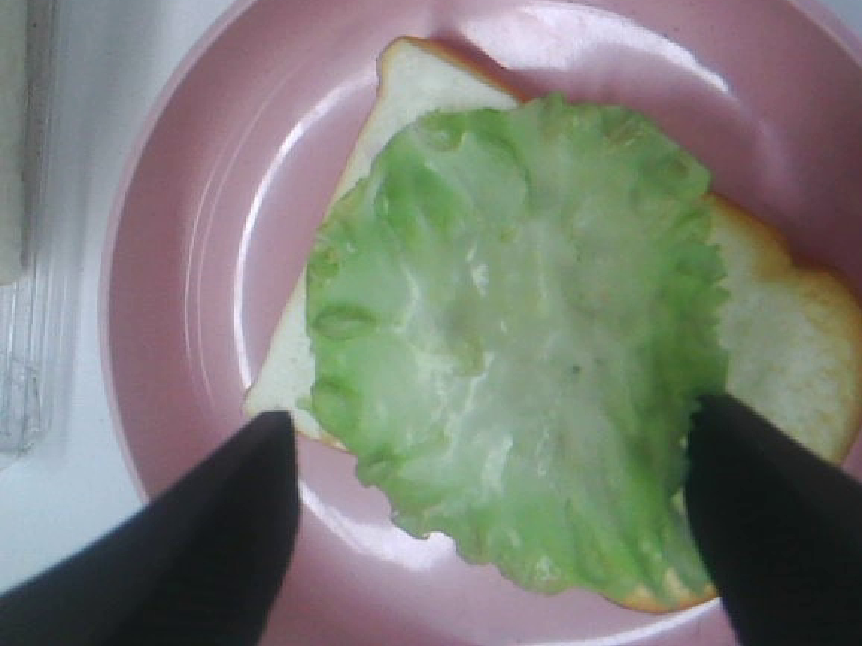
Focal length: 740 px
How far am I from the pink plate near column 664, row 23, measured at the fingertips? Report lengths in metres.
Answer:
0.109m
